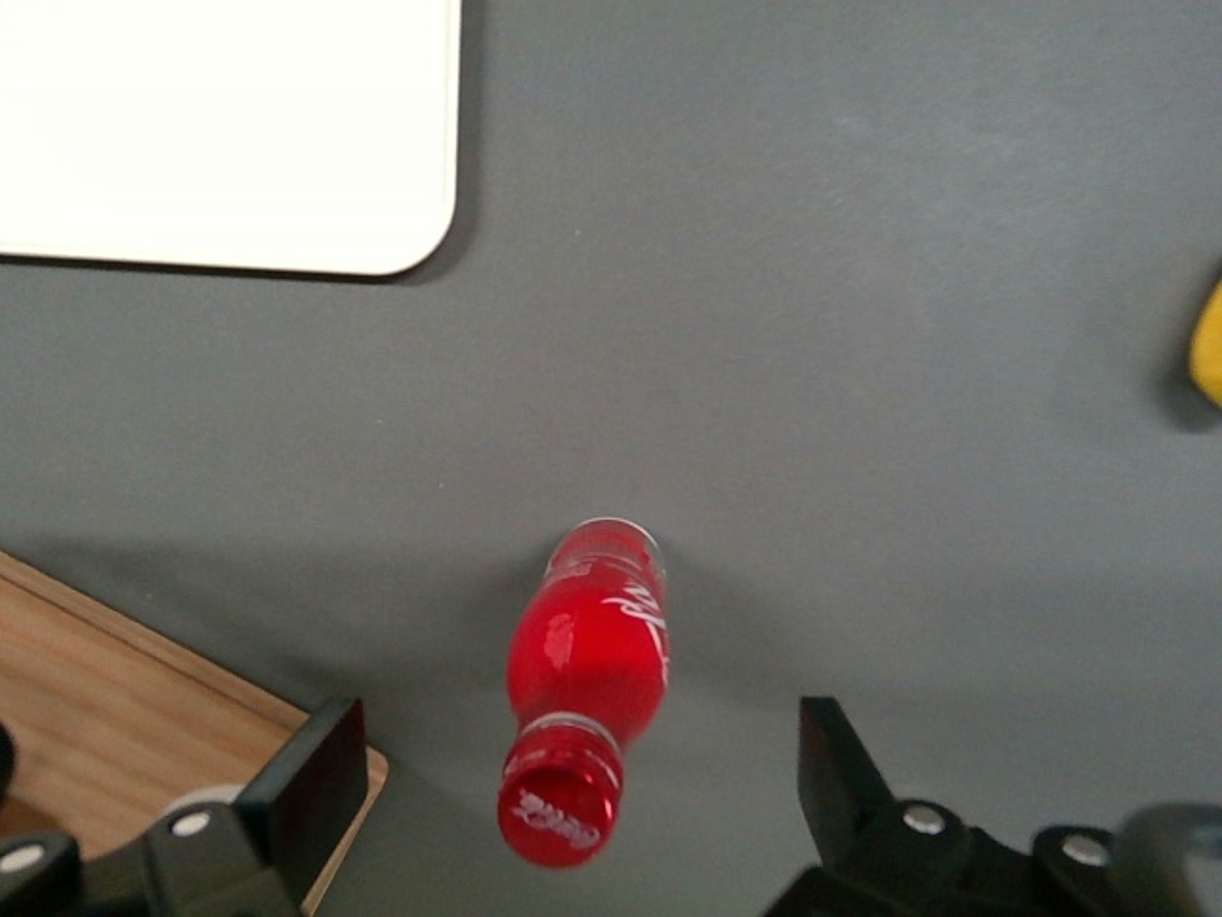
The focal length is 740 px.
Side to side, the width of the red cap at (562, 784) is about three centimetres.
The photo places the red cap at (562, 784) at a depth of sixteen centimetres.
